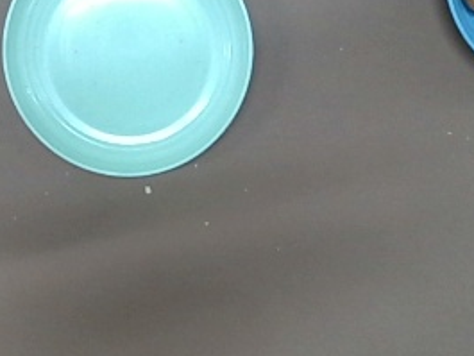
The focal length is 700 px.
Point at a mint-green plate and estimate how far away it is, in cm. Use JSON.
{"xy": [129, 52], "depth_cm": 56.8}
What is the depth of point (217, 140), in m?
0.586
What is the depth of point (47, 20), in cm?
56.0
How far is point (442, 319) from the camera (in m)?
0.610
